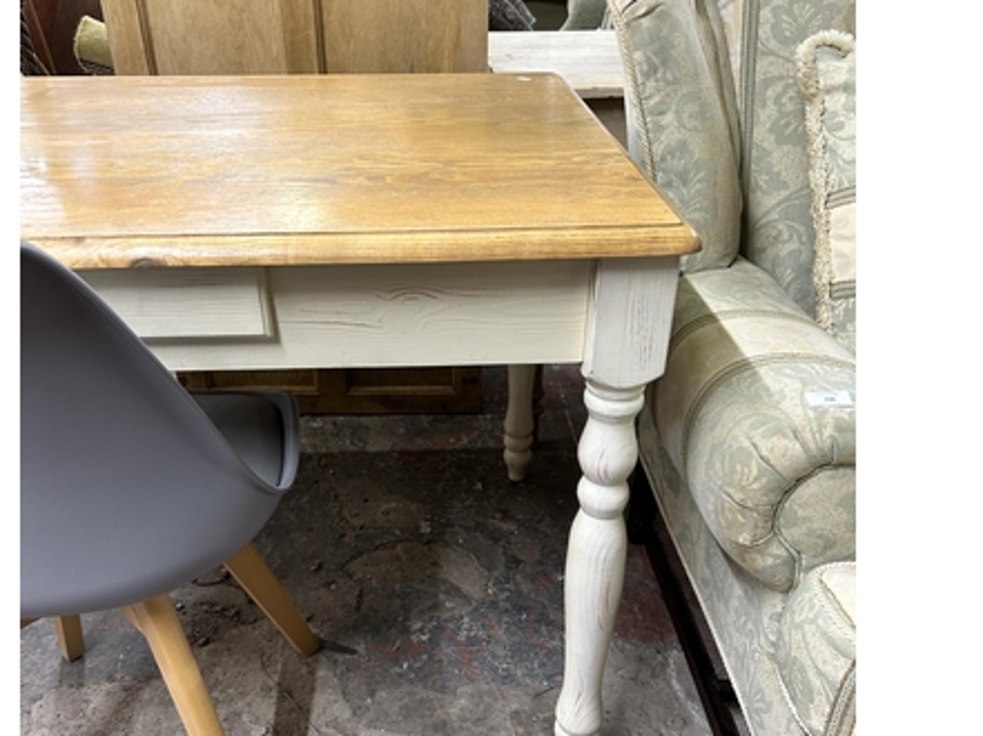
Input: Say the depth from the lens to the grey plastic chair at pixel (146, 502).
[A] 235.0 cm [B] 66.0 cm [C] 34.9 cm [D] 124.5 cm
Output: [D]
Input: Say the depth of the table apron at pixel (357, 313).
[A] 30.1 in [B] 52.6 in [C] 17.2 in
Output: [B]
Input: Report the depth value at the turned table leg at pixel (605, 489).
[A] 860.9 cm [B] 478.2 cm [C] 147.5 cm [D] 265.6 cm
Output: [C]
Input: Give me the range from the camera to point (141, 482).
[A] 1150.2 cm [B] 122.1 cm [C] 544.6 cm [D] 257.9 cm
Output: [B]
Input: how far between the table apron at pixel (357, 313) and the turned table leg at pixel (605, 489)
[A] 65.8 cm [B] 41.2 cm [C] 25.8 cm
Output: [B]
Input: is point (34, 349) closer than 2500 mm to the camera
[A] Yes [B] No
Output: [A]
